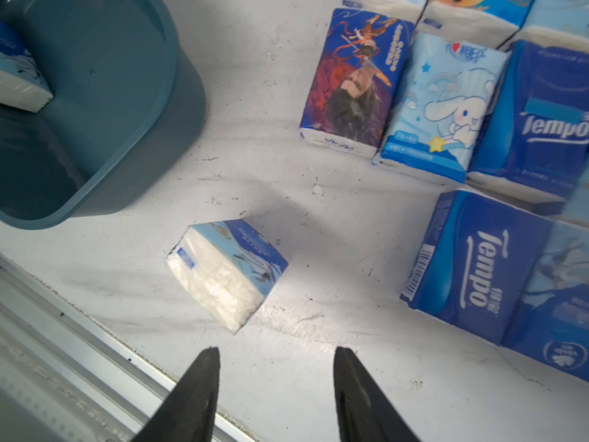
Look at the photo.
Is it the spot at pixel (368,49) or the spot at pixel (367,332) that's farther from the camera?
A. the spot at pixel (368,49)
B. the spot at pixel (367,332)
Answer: B.
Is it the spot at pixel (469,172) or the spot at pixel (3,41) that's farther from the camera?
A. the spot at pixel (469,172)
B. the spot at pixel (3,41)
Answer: B.
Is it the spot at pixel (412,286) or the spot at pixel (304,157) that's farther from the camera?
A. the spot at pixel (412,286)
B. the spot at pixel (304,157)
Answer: B.
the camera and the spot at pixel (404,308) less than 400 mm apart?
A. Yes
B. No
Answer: A.
